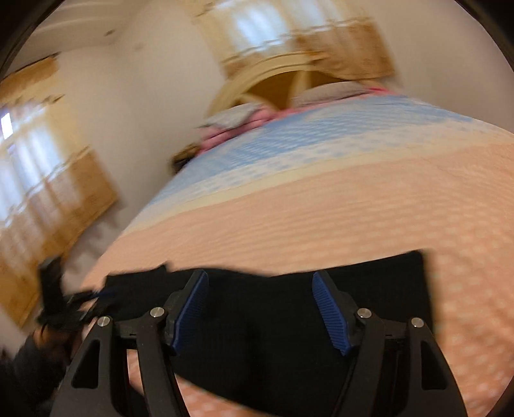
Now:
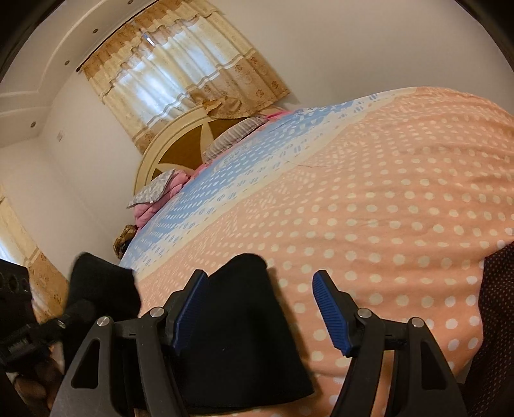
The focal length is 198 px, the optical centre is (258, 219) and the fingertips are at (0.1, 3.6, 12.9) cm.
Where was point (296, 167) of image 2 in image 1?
[422, 160]
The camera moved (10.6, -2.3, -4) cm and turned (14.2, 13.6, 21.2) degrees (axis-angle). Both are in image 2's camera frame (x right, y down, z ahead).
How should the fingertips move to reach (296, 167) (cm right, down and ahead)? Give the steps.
Match in image 1: (422, 160)
Lens distortion: too large to triangulate
Depth ≈ 34.9 cm
Right of the camera ≈ 6.9 cm
Down from the camera ≈ -9.6 cm
From the fingertips = (right, down, depth) - fingertips = (6.9, -9.6, 34.9) - (0.1, 3.6, 12.9) = (6.8, -13.2, 22.0) cm
Between the fingers? no
